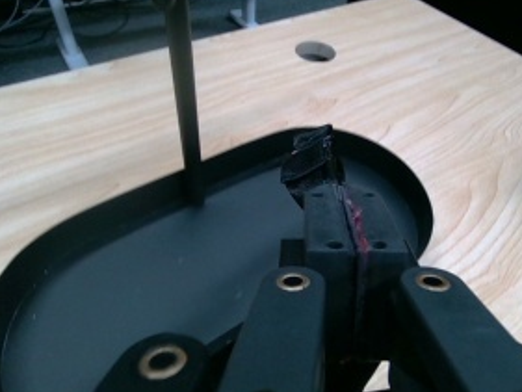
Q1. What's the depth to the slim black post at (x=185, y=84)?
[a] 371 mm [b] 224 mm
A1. b

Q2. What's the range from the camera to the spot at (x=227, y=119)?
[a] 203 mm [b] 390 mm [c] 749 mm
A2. b

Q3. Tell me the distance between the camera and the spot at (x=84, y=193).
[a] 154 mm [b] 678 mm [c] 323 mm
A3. c

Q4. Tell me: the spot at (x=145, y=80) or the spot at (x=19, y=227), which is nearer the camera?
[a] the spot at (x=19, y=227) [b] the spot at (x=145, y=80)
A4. a

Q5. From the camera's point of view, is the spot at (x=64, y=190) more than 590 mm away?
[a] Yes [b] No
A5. b

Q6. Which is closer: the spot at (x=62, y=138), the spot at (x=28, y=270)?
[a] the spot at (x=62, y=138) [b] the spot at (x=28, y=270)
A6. b

